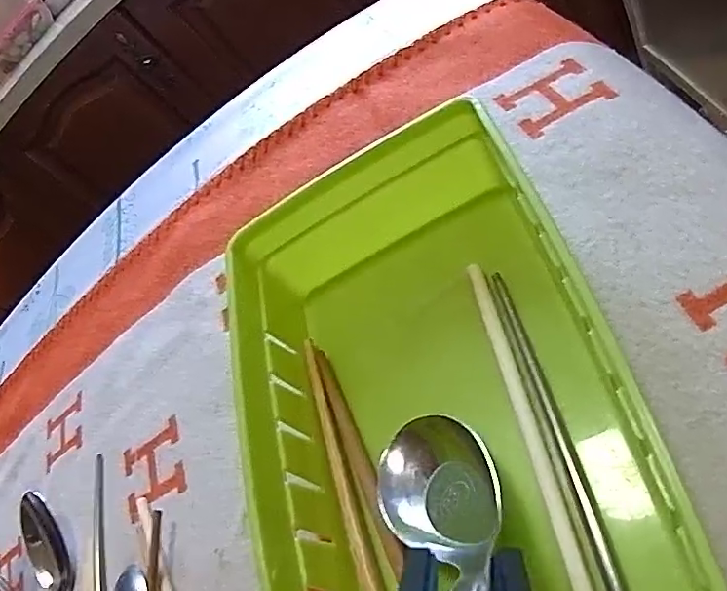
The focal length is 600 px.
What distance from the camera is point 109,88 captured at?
3.017ft

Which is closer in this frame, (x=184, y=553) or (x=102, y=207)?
(x=184, y=553)

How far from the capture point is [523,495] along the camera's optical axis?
17.0 cm

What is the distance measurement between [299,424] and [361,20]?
0.333m

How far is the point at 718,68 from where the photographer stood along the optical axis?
771mm

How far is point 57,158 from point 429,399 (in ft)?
3.322

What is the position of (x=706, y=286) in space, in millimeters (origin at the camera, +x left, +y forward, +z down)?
(-113, 176, -7)

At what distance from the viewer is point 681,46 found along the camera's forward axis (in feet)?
2.795

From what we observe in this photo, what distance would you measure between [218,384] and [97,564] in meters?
0.116

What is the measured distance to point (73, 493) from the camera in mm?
314

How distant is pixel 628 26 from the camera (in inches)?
39.99

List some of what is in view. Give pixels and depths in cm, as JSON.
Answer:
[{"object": "pale chopstick", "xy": [518, 402], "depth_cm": 18.4}, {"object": "lime green tray", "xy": [362, 198], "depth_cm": 24.4}, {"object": "metal spoon", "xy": [45, 549], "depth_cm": 28.1}]

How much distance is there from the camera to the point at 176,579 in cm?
23.6

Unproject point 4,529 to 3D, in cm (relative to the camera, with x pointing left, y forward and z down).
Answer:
(26.8, 35.2, 15.0)

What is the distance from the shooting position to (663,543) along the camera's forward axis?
5.49 inches

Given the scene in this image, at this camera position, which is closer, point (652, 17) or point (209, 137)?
point (209, 137)

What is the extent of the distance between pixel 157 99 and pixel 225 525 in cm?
90.7

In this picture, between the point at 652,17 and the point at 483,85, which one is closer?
the point at 483,85
